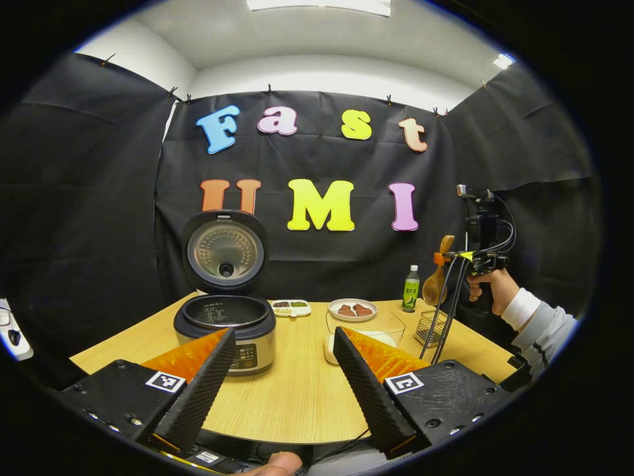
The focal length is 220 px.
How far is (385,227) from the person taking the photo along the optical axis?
3.544 ft

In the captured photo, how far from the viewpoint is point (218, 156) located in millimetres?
967

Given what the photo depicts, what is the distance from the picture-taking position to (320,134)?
1.040 metres

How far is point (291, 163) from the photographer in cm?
104.4

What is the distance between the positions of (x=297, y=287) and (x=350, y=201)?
573 millimetres

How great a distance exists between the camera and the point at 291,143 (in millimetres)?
1028

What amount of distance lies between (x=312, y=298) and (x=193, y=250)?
0.743 metres

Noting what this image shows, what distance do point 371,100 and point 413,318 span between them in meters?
1.401

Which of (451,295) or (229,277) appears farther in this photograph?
(451,295)

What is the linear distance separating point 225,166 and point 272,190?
299 millimetres

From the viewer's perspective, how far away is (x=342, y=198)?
1.082 metres

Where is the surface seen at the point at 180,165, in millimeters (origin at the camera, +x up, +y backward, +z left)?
(453, -904, 727)

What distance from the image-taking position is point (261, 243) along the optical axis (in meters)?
0.501

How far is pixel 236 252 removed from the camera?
1.644 feet

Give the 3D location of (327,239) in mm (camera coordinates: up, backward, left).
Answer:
(-11, -1067, -54)

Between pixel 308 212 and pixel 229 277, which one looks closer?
pixel 229 277

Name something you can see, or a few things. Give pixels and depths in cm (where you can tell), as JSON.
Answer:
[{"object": "clear rice container", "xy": [364, 330]}, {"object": "spoon", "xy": [437, 280], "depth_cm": 45.0}, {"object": "wooden table", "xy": [295, 396], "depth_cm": 29.2}, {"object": "green bottle", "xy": [411, 290], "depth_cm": 76.8}, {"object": "small divided tray", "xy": [289, 306], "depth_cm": 81.3}, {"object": "rice cooker", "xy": [225, 324]}]
